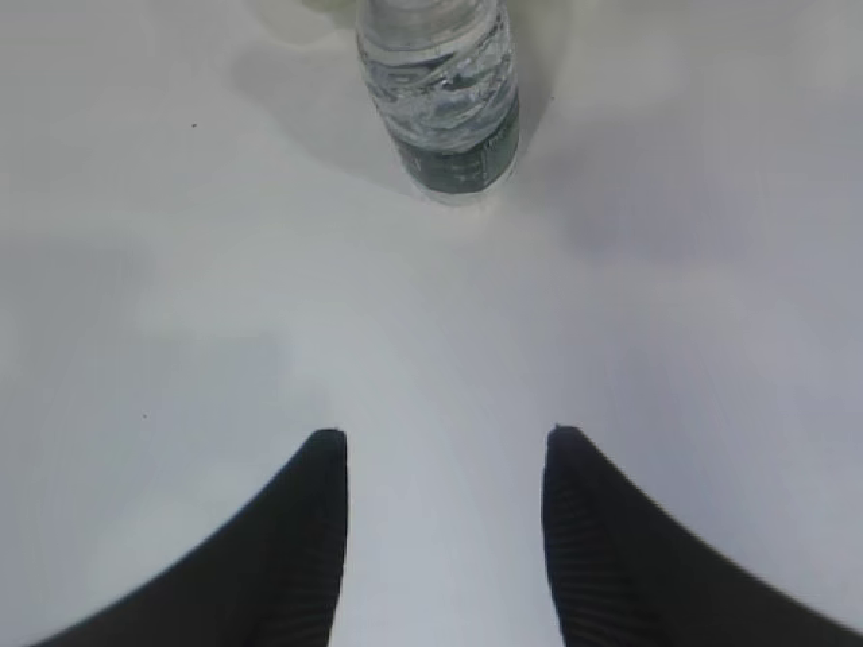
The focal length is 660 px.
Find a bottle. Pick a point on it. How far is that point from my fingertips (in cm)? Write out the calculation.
Where the fingertips would meet: at (445, 475), depth ~ 12.0 cm
Bottle: at (438, 59), depth ~ 21.6 cm
Ahead = object depth - fingertip depth = 21.6 - 12.0 = 9.6 cm
Right of the fingertips ~ 0.0 cm
Down from the fingertips ~ -11.0 cm
Straight-line distance = sqrt(ahead**2 + right**2 + down**2) = sqrt(9.6**2 + 0.0**2 + (-11.0)**2) = 14.6 cm
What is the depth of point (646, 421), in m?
0.314
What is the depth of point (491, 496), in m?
0.319
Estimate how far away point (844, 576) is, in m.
0.292
